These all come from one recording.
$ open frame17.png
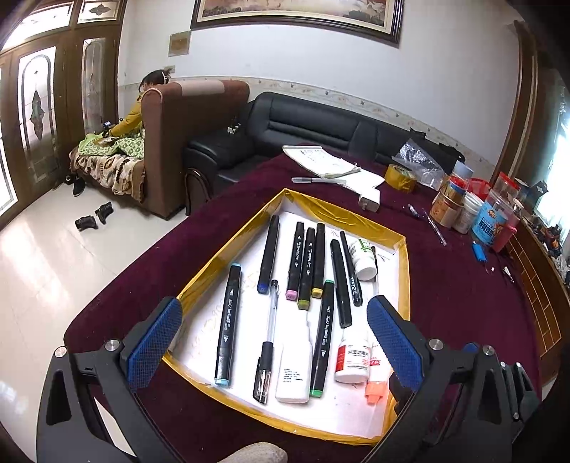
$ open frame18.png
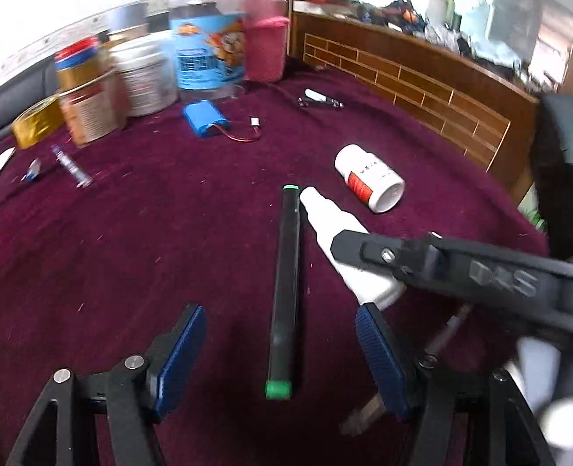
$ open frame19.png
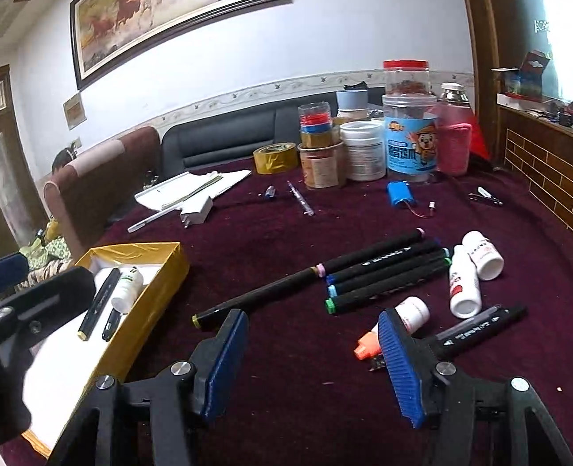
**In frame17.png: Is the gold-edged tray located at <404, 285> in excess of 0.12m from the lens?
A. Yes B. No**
A.

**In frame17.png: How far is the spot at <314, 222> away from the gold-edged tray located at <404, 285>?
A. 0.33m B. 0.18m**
B.

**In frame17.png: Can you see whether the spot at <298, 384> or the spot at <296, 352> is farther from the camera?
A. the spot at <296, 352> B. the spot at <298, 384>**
A.

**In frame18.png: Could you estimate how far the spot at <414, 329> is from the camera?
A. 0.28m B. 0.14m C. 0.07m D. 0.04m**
B.

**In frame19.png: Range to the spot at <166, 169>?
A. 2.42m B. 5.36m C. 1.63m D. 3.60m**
C.

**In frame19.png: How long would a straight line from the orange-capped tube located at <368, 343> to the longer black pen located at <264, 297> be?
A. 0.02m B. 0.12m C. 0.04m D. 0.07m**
B.

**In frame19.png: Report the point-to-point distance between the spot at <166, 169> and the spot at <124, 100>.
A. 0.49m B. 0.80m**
B.

